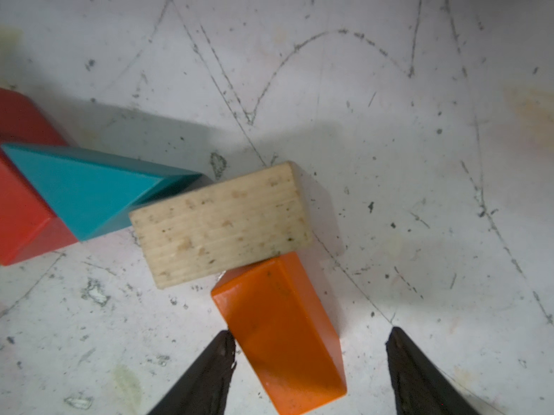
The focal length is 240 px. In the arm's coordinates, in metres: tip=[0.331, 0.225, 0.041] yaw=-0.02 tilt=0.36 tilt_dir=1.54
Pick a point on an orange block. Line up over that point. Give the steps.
Orange block: at (276, 312)
Spot straight below the gripper: (308, 344)
Offset right in the image ≈ -0.012 m
Offset up in the image ≈ 0.015 m
Image right, in the arm's axes = (cos(yaw), sin(yaw)) = (cos(-0.02), sin(-0.02)) = (1.000, -0.020)
Image up, in the arm's axes = (-sin(yaw), cos(yaw)) = (0.020, 1.000)
Move = offset right * image right + offset up * image up = -0.012 * (1.000, -0.020) + 0.015 * (0.020, 1.000) = (-0.012, 0.015) m
Goal = tip + move = (0.331, 0.225) + (-0.012, 0.015) = (0.319, 0.240) m
Length of the move = sqrt((-0.012)^2 + 0.015^2) = 0.019 m
Lined up to begin with (within 0.02 m)? 0.019 < 0.02, so yes
